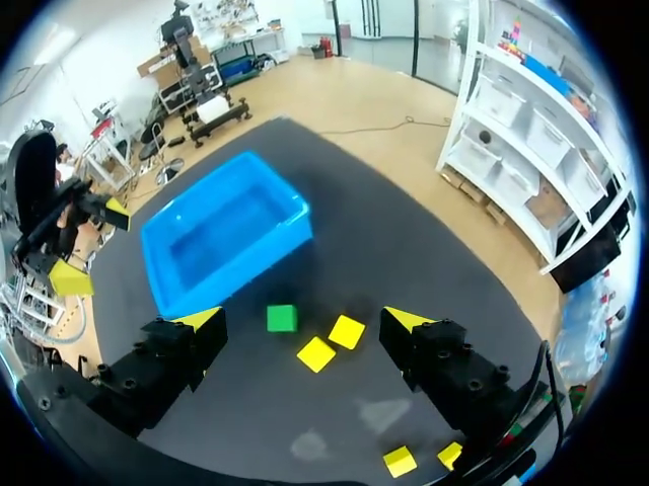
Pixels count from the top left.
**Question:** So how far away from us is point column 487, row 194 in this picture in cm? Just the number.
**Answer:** 107.2

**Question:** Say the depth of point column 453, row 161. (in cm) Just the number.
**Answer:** 107.4

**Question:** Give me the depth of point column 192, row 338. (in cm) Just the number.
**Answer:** 6.6

